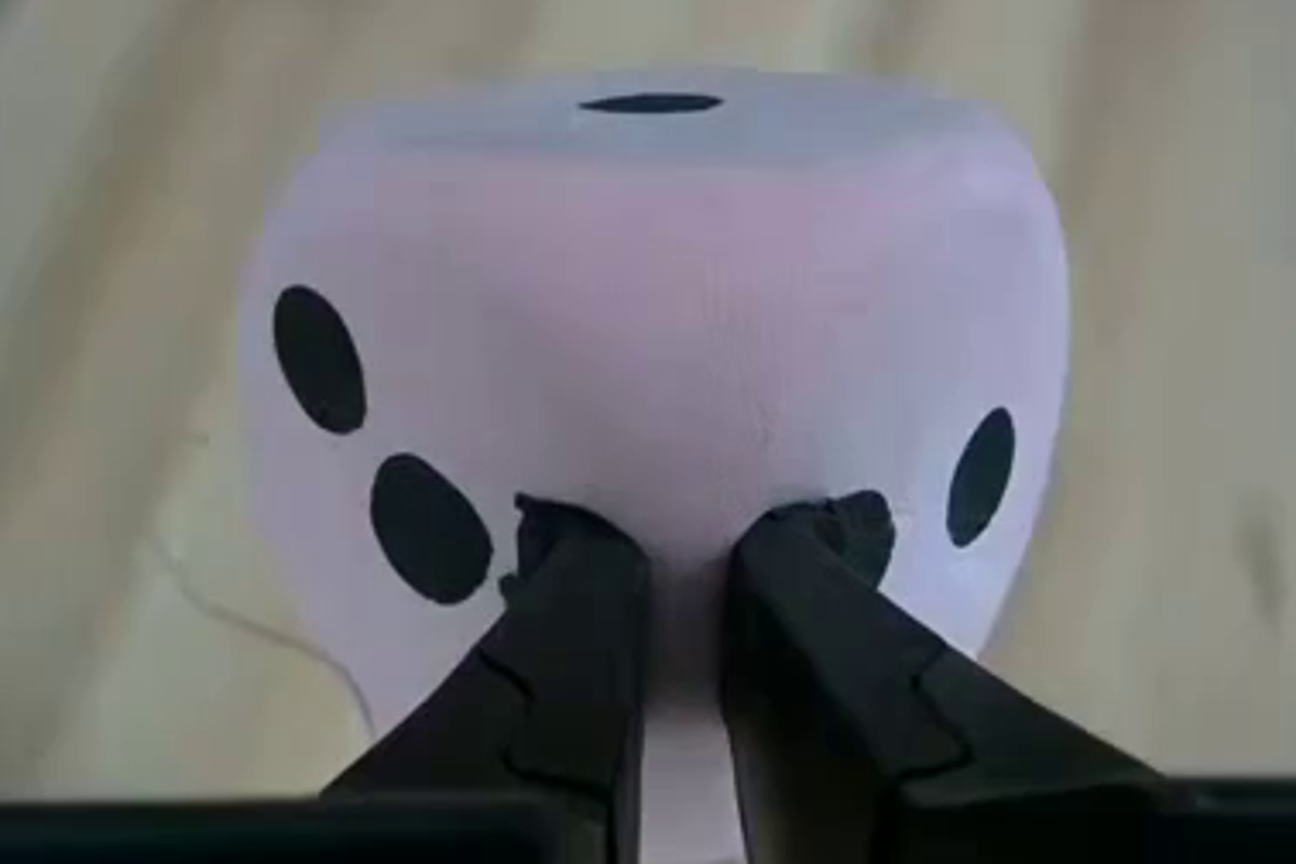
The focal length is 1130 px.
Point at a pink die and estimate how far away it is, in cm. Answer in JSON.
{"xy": [666, 296], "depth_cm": 9.4}
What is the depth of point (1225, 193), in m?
0.337
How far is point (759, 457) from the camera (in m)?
0.095
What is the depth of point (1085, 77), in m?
0.351
